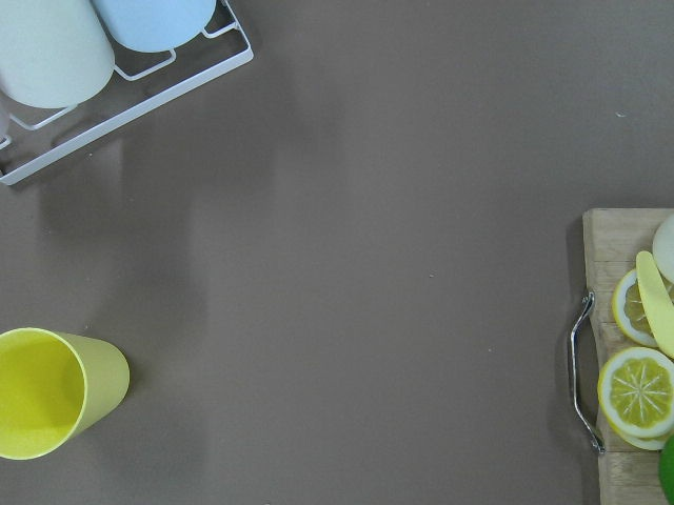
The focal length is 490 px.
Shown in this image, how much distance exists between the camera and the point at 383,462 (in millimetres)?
352

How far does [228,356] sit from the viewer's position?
36.5 centimetres

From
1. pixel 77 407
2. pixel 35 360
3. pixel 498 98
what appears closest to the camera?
pixel 35 360

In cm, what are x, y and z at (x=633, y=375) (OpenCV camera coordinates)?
(19.9, 8.1, 32.8)

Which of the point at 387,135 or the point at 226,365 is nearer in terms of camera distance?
the point at 226,365

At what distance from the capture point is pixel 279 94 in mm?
395

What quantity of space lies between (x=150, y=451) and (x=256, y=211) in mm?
193

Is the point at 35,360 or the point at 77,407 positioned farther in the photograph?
the point at 77,407

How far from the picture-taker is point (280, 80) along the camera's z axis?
396 millimetres

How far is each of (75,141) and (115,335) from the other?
0.155 metres

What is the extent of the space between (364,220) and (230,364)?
0.149 metres

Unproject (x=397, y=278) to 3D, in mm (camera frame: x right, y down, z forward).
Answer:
(46, 17, 371)

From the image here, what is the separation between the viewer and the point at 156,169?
1.269ft

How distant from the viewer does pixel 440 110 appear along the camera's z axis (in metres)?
0.390

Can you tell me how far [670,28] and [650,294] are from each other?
226 millimetres

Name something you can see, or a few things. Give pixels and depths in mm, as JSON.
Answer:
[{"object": "yellow cup", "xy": [48, 390], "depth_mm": 349}]

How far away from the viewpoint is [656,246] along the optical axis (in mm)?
343

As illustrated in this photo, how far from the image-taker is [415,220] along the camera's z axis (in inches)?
14.87
